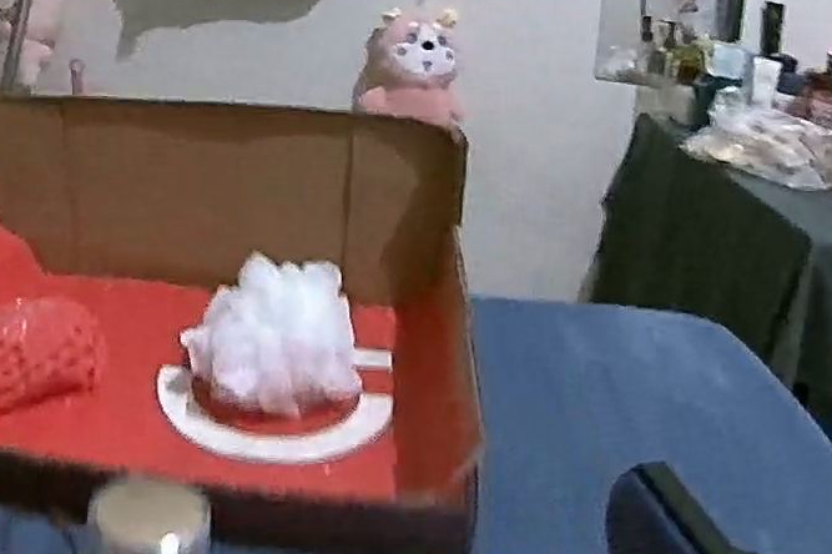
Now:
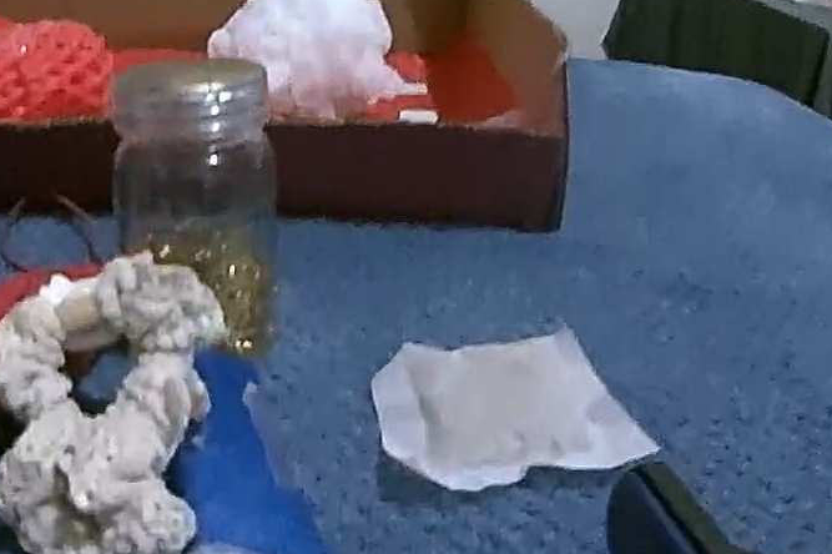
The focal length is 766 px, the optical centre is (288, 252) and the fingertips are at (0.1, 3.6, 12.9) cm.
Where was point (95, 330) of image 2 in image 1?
out of view
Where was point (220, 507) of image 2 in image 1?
out of view
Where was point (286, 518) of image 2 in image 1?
out of view
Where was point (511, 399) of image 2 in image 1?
out of view
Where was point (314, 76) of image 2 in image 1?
[280, 383]
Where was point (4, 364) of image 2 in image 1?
out of view
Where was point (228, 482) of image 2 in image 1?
out of view
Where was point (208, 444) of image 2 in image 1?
out of view
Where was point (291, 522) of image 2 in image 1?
out of view
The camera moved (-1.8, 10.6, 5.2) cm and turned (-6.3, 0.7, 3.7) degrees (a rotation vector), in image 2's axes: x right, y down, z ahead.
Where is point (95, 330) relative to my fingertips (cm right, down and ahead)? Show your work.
Match in image 1: out of view, so can't triangulate
Depth by eye ≈ 16.0 cm
Right of the camera = (x - centre x) × depth / focal length = (95 - 288) × 16.0 / 766 = -4.0 cm
Down from the camera = (y - centre y) × depth / focal length = (330 - 252) × 16.0 / 766 = 1.6 cm
Offset = (right, down, depth) - fingertips = (-4.0, 1.6, 16.0) - (0.1, 3.6, 12.9) = (-4.1, -2.0, 3.1) cm
Between the fingers? no
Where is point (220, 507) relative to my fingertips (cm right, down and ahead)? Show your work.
Match in image 1: out of view, so can't triangulate
Depth by eye ≈ 13.9 cm
Right of the camera ≈ -1.3 cm
Down from the camera ≈ 4.8 cm
Offset = (right, down, depth) - fingertips = (-1.3, 4.8, 13.9) - (0.1, 3.6, 12.9) = (-1.4, 1.2, 1.0) cm
Between the fingers? maybe
